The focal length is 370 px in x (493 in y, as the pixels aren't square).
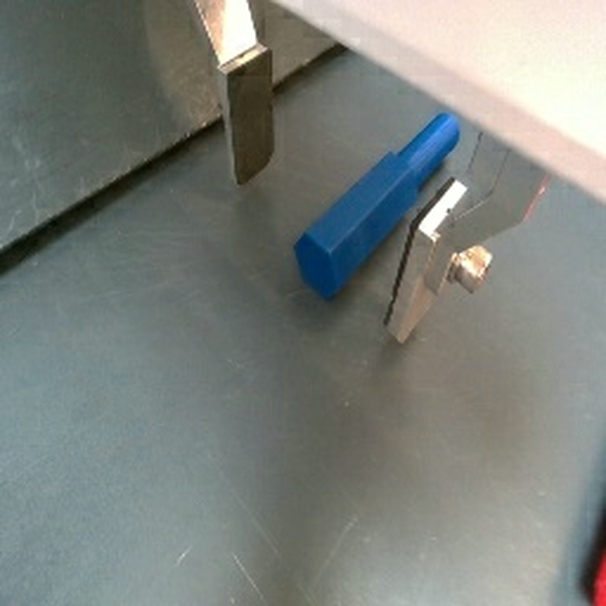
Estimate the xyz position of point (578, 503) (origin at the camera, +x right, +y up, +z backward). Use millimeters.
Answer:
(87, -45, -113)

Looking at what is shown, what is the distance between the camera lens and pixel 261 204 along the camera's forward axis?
169 millimetres

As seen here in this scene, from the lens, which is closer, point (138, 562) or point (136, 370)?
point (138, 562)

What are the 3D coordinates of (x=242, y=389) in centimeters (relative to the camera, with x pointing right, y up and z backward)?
(-1.8, -2.1, -12.6)

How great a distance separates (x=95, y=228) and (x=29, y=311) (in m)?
0.037

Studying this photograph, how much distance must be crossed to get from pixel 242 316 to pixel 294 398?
0.106 ft

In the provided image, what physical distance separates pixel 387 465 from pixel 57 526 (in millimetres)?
97

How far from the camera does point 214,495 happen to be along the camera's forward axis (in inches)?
4.32

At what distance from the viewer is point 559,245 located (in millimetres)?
165

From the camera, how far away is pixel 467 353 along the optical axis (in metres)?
0.136

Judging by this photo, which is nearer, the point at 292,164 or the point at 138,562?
the point at 138,562

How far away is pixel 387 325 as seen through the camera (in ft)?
0.436

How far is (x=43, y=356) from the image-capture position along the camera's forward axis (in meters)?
0.129

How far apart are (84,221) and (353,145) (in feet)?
0.433

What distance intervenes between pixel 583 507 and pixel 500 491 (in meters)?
0.025

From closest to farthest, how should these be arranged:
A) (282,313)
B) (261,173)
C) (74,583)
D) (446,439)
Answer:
(74,583), (446,439), (282,313), (261,173)

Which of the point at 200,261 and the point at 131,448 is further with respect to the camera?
the point at 200,261

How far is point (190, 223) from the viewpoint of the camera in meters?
0.162

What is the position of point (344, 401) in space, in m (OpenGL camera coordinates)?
(0.016, -0.024, -0.126)

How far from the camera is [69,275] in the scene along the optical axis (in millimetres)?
146

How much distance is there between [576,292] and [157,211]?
0.593ft

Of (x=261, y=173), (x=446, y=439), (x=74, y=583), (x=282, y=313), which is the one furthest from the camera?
(x=261, y=173)

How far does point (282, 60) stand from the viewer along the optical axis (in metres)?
0.208
